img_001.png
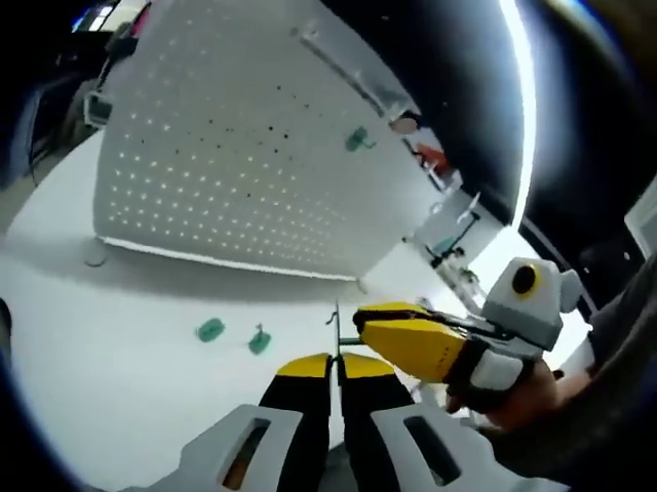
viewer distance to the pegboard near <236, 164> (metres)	0.264
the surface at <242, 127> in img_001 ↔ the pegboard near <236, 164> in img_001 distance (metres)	0.054
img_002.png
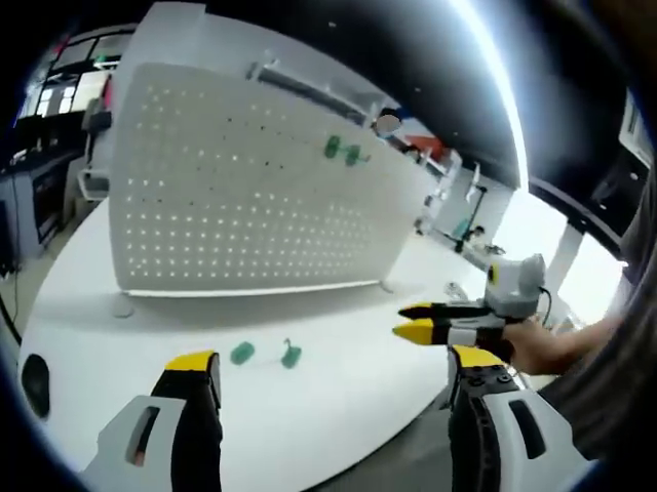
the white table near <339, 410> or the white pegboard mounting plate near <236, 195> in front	white table
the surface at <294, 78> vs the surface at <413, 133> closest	surface at <294, 78>
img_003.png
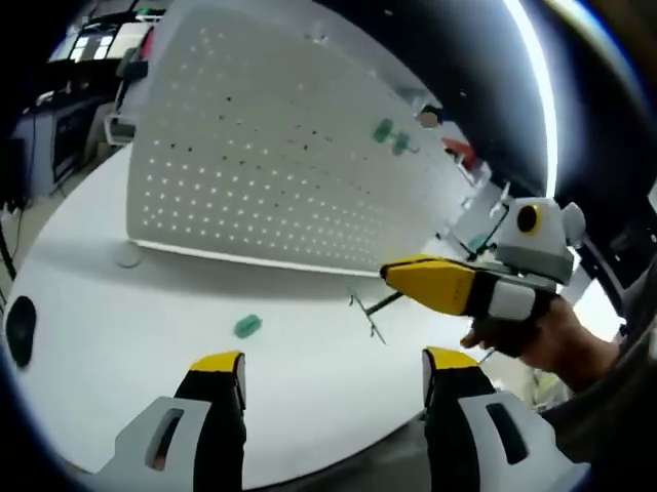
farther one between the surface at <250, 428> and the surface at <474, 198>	surface at <474, 198>
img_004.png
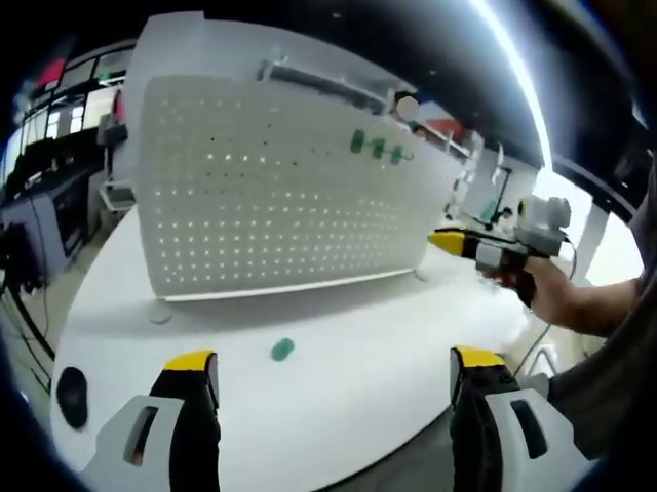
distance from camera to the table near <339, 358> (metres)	0.331
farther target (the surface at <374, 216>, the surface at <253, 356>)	surface at <374, 216>
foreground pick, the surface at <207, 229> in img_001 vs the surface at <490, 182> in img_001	surface at <207, 229> in img_001
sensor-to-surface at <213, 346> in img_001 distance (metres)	0.249
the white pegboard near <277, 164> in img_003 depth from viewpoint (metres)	0.291
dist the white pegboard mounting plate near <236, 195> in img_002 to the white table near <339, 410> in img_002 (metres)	0.359
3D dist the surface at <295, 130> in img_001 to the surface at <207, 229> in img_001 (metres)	0.204
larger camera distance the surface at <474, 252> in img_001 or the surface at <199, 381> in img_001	surface at <474, 252> in img_001
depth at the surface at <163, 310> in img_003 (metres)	0.224
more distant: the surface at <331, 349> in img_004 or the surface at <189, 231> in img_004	surface at <331, 349> in img_004
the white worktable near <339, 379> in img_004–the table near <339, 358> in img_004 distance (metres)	0.043
